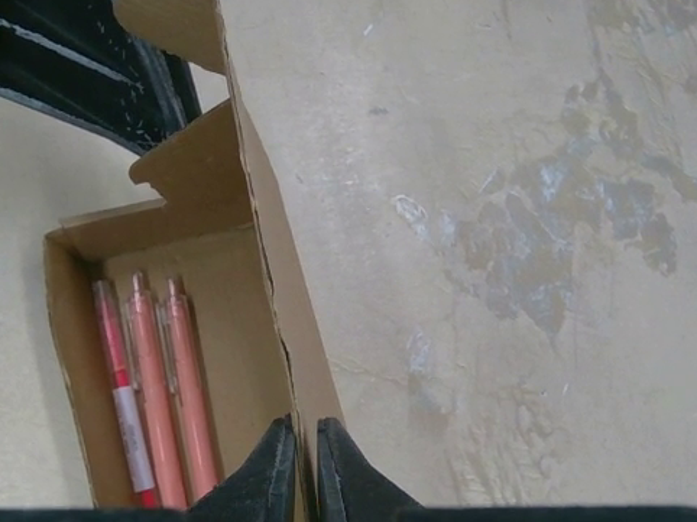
How far apart sideways are the gripper tips and the box located at [207, 234], and in what direction?
Options: right by 0.048m | left by 0.048m
-> left by 0.048m
Moving forward 0.3m along where it's aimed, does the hand stay short of the box located at [207, 234]?
Options: No | Yes
-> No
